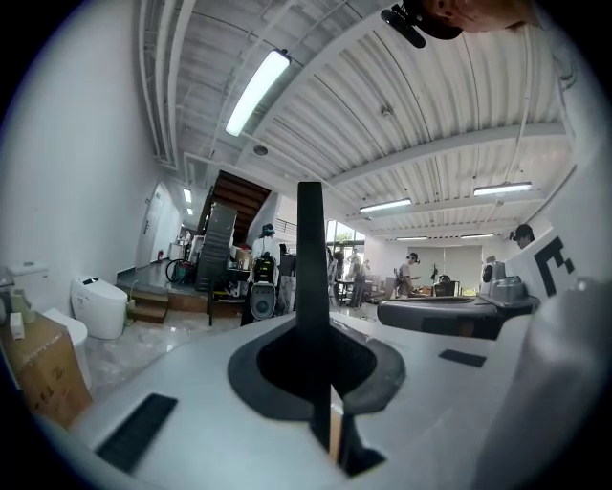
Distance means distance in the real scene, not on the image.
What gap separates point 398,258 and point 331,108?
5169 mm

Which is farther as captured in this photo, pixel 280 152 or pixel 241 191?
pixel 241 191

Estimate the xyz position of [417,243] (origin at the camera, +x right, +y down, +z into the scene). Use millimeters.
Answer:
(4072, 48, 4659)

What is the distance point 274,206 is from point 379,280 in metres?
4.65

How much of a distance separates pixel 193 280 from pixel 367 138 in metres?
3.96

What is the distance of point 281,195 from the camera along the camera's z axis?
10.812ft

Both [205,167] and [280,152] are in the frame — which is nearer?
[280,152]

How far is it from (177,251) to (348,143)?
6.63m

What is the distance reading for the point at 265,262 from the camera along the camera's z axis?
5.883ft

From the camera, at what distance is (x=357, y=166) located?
2.27 m

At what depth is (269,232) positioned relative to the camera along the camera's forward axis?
6.620 ft

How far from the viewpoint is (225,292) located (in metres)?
2.24

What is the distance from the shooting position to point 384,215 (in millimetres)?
3673

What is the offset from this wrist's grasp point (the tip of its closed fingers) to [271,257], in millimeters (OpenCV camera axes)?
(-487, 148, 1707)

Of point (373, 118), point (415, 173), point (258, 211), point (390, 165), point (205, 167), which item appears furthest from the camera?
point (258, 211)

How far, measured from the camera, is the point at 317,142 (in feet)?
6.21

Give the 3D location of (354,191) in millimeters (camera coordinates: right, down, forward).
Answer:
(1050, -1156, 3127)

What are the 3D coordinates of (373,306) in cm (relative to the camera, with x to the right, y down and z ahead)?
(210.1, 208.6, 421.8)

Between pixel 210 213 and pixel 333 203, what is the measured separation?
296.3cm

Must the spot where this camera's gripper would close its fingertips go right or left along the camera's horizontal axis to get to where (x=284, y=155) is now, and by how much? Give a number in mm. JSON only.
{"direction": "left", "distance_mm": 375}

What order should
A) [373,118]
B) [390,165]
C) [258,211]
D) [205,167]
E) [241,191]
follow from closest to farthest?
[373,118]
[390,165]
[205,167]
[241,191]
[258,211]

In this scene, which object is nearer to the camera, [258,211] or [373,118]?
[373,118]

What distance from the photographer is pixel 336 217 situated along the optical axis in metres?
4.21

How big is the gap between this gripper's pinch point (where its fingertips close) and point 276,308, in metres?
2.87

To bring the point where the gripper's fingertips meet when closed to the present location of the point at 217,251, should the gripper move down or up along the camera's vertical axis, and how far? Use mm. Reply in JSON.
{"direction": "down", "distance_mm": 111}

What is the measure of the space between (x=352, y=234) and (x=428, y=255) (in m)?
3.28

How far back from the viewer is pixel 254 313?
1551mm
